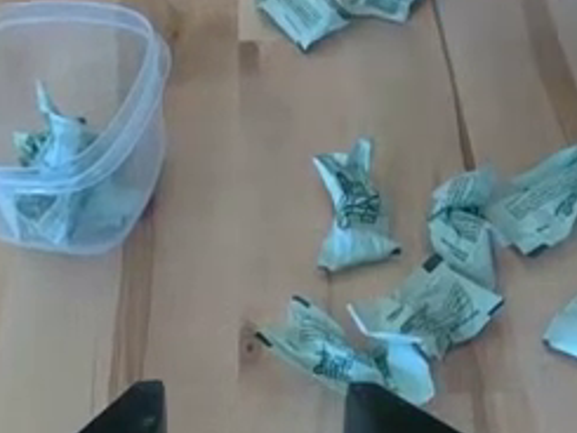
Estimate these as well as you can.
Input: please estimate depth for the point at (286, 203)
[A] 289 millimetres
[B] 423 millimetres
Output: [A]
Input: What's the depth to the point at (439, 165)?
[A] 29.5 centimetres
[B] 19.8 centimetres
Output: [A]
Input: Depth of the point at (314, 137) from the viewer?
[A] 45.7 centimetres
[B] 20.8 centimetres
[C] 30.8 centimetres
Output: [C]
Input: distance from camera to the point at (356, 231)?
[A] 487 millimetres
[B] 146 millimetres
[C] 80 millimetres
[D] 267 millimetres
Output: [D]
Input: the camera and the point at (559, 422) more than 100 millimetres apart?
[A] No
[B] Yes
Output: [B]
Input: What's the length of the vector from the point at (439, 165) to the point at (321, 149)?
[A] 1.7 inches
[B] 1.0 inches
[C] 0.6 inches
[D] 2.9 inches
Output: [A]
